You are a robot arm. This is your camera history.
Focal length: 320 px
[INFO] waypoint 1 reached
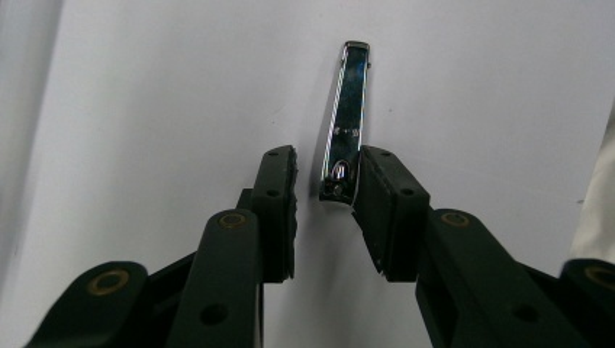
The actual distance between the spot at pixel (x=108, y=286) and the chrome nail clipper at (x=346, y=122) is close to 0.079 meters.
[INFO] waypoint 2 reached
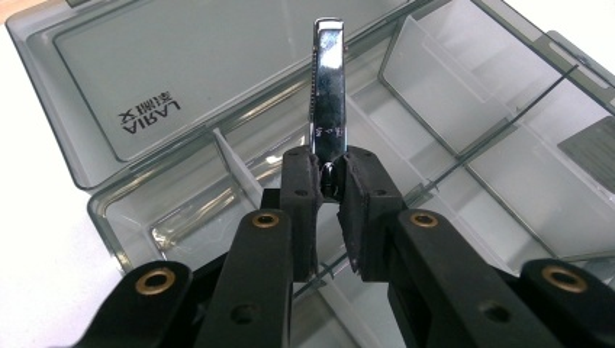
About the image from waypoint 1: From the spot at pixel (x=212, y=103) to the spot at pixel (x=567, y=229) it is 0.141 meters.
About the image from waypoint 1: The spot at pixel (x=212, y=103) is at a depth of 0.112 meters.
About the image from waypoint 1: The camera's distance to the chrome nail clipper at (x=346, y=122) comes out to 0.106 meters.
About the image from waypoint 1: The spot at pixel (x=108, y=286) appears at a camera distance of 0.055 meters.
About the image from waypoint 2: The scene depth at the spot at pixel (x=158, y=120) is 0.141 meters.
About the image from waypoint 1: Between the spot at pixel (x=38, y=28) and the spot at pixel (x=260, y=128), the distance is 0.084 meters.
